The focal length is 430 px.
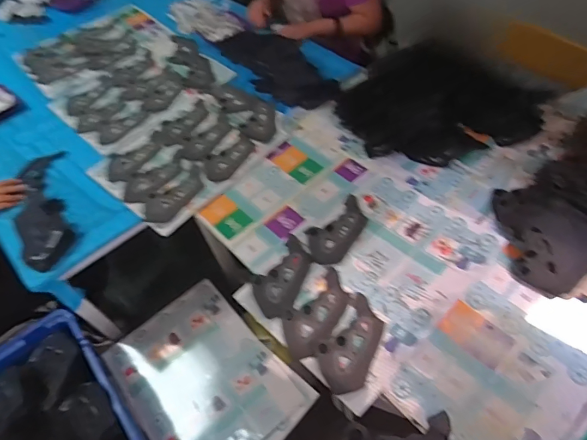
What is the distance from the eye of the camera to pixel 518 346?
34.51 inches

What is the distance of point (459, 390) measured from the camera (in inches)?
32.79

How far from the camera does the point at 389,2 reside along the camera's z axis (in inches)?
79.92

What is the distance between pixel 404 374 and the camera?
863mm

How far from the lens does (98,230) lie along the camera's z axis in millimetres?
1206

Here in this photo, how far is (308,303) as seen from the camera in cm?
98.4

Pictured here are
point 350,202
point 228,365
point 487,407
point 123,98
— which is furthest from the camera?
point 123,98

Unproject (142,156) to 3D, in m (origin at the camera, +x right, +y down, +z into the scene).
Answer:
(-0.462, -0.196, 1.362)

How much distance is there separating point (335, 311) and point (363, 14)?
136.4 centimetres

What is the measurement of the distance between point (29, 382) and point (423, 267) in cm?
111.8

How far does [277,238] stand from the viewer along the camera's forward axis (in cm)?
111.5

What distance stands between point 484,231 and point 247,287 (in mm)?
613

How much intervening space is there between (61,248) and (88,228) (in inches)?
3.27

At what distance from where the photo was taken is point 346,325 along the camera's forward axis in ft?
3.045

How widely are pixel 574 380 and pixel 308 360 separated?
1.824ft

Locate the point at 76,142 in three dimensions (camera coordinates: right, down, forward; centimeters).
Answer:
(-70.7, -25.1, 146.5)

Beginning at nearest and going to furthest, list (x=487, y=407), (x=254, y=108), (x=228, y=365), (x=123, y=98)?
(x=487, y=407) → (x=228, y=365) → (x=254, y=108) → (x=123, y=98)

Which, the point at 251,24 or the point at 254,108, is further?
the point at 251,24

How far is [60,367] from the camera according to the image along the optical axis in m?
1.208

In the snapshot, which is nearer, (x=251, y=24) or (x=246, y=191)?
(x=246, y=191)

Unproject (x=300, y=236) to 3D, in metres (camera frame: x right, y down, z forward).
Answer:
(0.020, 0.044, 1.107)

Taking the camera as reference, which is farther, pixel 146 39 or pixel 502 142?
pixel 146 39

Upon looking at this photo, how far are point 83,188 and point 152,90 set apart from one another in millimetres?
477
